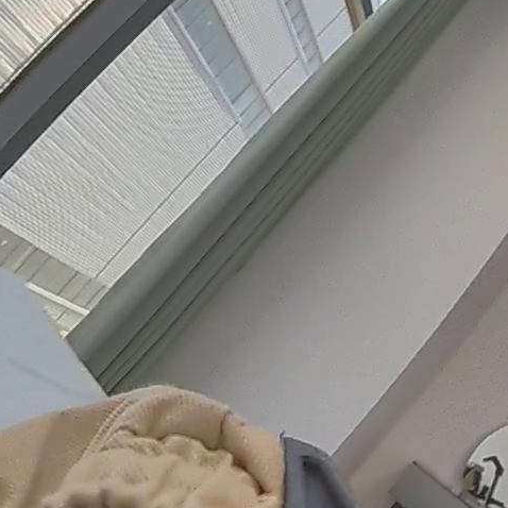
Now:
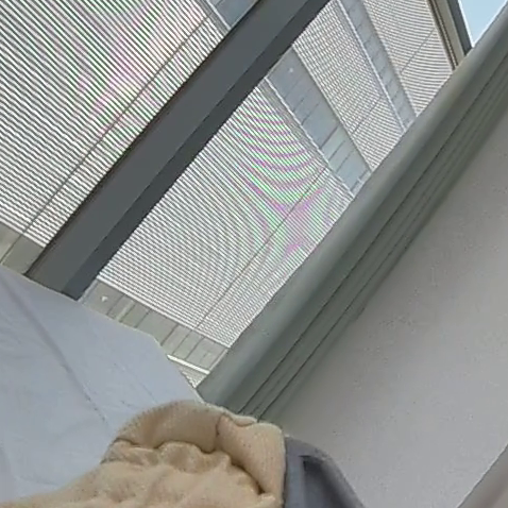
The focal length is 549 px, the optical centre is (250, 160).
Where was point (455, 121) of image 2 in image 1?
[352, 79]
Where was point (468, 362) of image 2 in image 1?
[342, 321]
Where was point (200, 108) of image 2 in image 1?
[83, 48]
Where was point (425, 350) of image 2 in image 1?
[302, 306]
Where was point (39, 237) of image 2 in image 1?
out of view
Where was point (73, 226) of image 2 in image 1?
out of view
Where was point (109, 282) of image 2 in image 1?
out of view
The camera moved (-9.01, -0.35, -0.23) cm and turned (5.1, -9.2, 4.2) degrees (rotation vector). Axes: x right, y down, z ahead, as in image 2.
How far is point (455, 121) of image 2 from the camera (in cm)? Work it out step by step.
Same point in image 1: (352, 79)
Lens distortion: too large to triangulate
Depth ≈ 205.3 cm
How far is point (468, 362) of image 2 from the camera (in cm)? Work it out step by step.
Same point in image 1: (342, 321)
Lens distortion: too large to triangulate
Depth ≈ 181.9 cm
